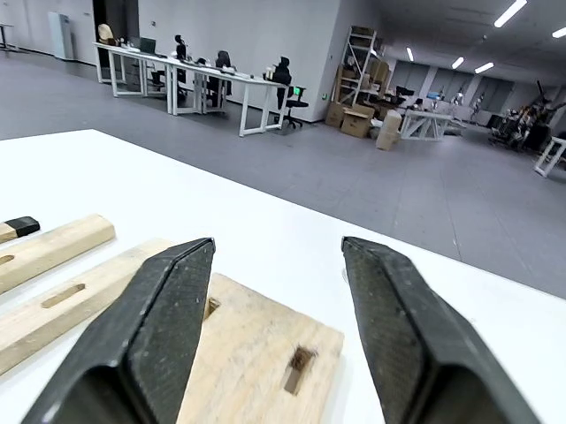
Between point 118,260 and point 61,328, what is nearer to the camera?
point 61,328

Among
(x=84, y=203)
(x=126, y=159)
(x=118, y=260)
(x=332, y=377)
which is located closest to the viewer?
(x=332, y=377)

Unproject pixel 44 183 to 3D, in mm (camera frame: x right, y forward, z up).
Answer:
(-360, 408, 69)

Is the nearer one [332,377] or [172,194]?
[332,377]

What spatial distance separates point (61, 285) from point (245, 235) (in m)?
0.21

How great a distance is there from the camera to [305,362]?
0.21 meters

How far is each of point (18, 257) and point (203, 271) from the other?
0.861 feet

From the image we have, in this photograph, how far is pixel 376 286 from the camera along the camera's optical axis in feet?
0.24

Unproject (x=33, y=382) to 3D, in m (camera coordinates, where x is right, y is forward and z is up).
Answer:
(-0.170, 0.180, -0.106)

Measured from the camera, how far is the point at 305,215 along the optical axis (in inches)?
18.17

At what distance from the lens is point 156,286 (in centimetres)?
6.5

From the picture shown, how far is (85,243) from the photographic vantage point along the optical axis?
11.36 inches

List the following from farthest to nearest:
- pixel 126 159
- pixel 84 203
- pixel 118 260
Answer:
pixel 126 159
pixel 84 203
pixel 118 260

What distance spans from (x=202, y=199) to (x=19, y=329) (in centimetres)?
29.5

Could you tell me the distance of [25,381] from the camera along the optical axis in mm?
180

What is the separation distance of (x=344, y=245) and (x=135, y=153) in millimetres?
598

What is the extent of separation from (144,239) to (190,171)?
0.807 feet

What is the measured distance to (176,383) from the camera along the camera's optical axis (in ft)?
0.22

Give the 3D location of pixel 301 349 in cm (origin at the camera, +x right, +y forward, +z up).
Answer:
(1.6, 21.5, -9.7)

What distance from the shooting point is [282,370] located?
195 mm

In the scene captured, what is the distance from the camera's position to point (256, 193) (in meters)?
0.51

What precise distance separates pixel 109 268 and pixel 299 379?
0.20 metres

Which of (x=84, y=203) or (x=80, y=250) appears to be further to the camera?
(x=84, y=203)
